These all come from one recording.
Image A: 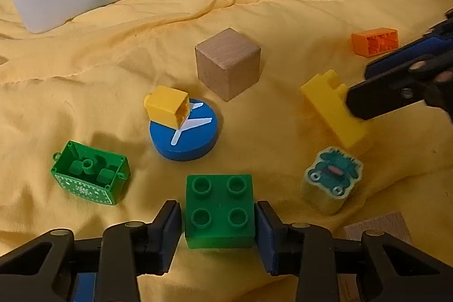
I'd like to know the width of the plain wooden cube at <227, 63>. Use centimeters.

The real-world width of the plain wooden cube at <227, 63> is close to 4.1 centimeters.

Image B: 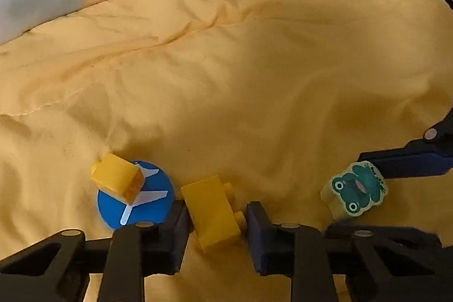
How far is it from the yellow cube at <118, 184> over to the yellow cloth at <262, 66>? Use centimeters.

In the real scene, the yellow cube at <118, 184> and the yellow cloth at <262, 66> are separated by 11.4 centimeters, point to point.

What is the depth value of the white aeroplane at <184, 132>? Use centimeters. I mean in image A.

The white aeroplane at <184, 132> is at a depth of 18.2 centimeters.

